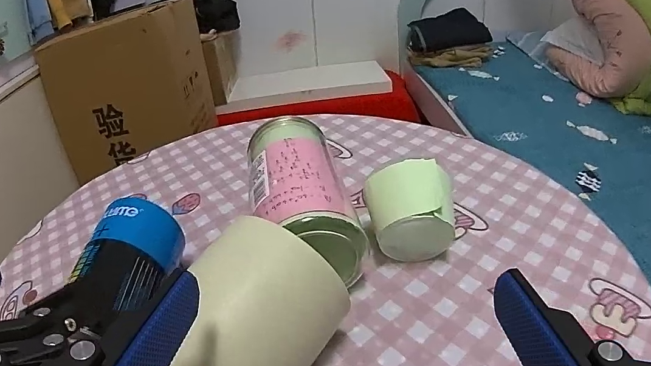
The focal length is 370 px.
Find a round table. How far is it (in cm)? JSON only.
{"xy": [559, 201], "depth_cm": 28.8}
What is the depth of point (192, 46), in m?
1.075
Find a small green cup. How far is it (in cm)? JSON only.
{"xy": [410, 213], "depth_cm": 22.1}
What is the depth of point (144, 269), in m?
0.192
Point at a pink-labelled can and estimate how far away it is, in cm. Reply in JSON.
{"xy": [301, 195], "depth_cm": 21.4}
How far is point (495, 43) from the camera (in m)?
1.675
